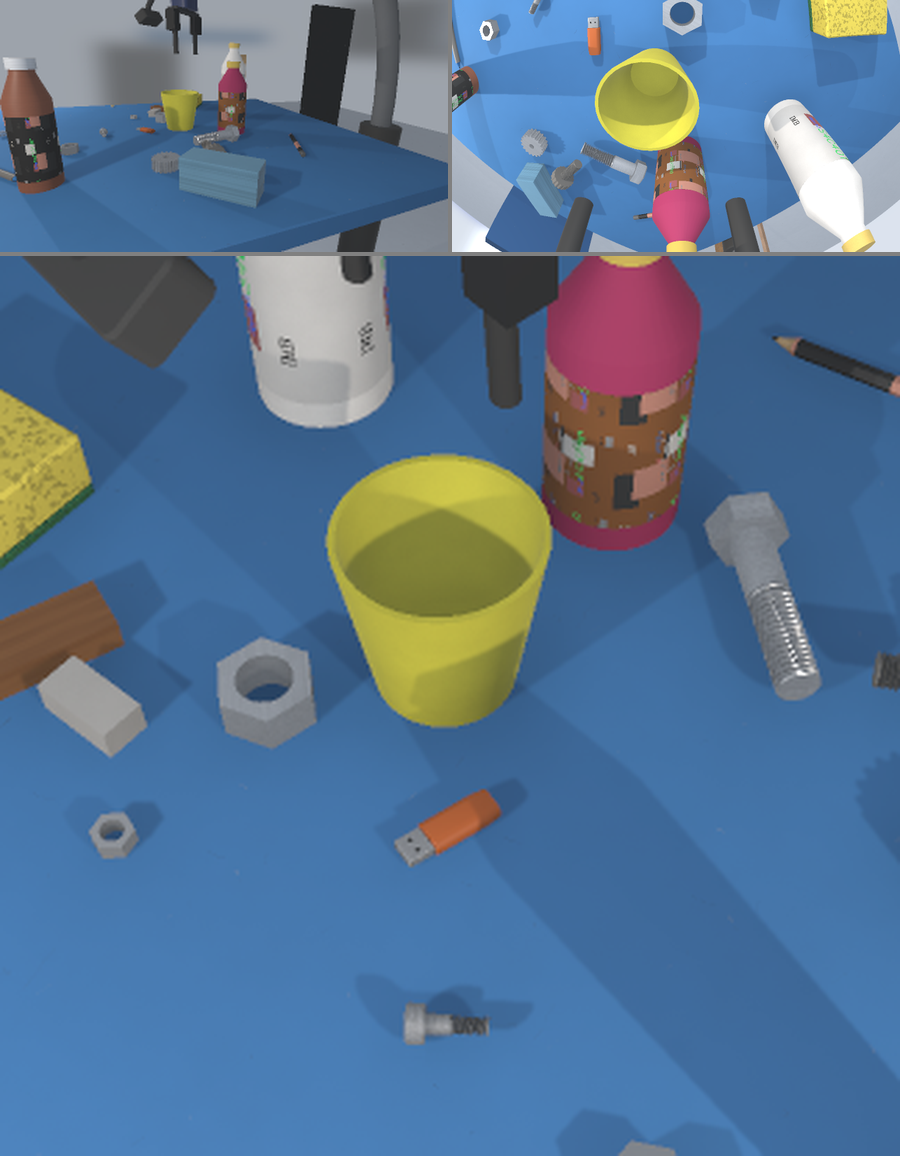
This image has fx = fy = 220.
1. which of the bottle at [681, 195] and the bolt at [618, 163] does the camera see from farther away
the bolt
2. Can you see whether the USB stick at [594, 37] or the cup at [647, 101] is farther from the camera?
the cup
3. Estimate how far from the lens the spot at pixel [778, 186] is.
14.5 inches
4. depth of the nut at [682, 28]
7.9 inches
